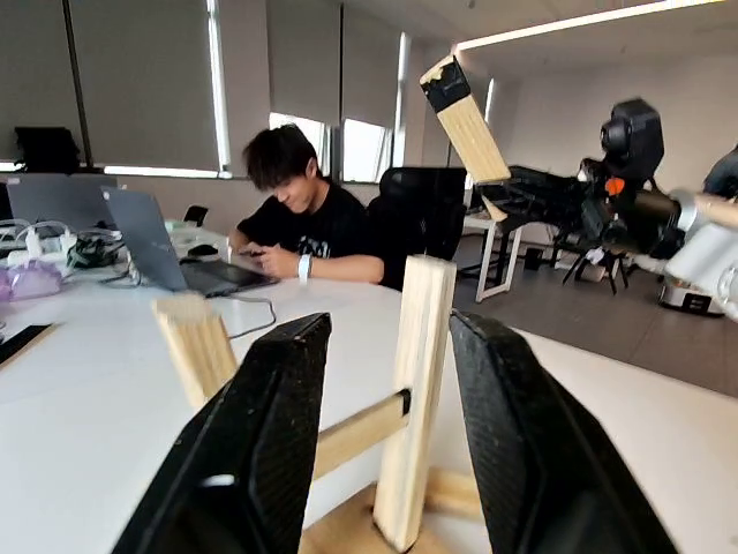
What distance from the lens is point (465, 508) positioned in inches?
11.97

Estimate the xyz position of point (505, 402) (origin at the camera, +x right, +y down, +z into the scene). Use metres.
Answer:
(0.022, 0.018, 0.061)

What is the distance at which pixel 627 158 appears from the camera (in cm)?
27.5

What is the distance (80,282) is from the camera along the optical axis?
87.7 cm

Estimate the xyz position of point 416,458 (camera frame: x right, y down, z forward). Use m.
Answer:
(0.027, 0.113, 0.247)

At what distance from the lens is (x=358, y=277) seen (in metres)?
0.998

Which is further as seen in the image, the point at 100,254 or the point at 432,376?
the point at 100,254

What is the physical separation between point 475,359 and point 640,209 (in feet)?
0.985

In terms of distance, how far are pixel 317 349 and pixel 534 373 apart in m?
0.047

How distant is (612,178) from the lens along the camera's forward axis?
28.9 cm

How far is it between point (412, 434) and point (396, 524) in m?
0.077

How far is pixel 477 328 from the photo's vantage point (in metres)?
0.078

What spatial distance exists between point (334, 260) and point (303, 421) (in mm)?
950

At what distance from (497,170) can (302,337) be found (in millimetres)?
312

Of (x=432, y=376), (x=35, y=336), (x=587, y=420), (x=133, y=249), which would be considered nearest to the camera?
(x=587, y=420)

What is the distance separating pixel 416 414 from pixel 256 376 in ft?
0.635

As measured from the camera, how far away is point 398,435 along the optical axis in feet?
0.821

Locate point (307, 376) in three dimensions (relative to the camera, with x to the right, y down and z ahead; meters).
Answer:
(-0.016, 0.017, 0.076)

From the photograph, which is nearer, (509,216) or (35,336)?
(509,216)

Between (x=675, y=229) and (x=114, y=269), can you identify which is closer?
(x=675, y=229)

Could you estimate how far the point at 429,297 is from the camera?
8.65 inches

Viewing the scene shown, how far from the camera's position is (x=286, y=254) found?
96.0 cm

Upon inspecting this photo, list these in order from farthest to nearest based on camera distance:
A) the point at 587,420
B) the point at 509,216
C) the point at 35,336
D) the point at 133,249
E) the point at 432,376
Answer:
the point at 133,249
the point at 35,336
the point at 509,216
the point at 432,376
the point at 587,420
